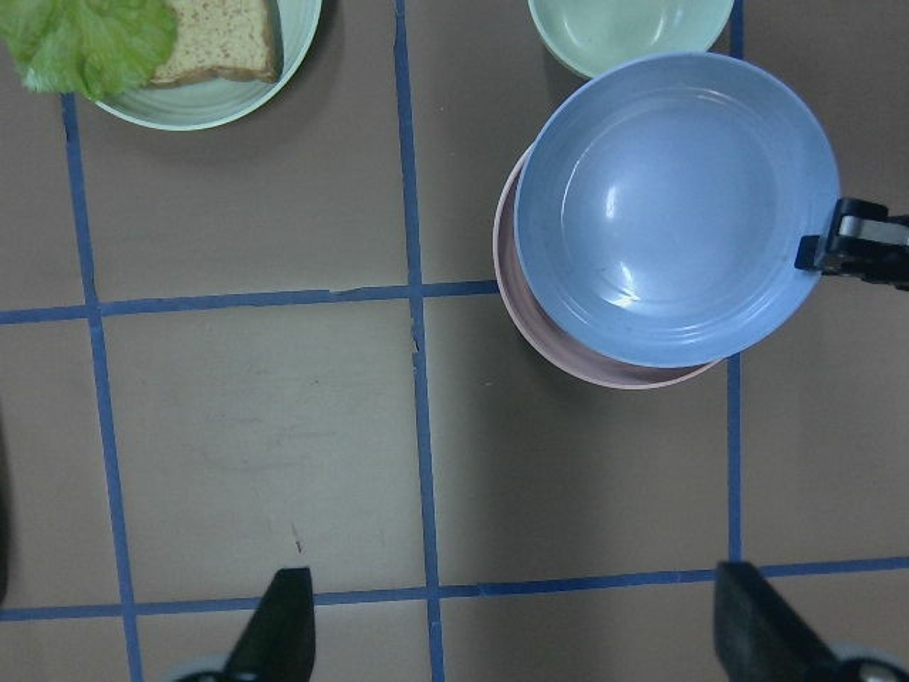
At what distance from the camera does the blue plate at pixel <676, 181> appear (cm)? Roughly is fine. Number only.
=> 42
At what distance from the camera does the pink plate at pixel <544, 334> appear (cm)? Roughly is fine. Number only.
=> 48
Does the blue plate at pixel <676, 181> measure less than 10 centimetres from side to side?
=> no
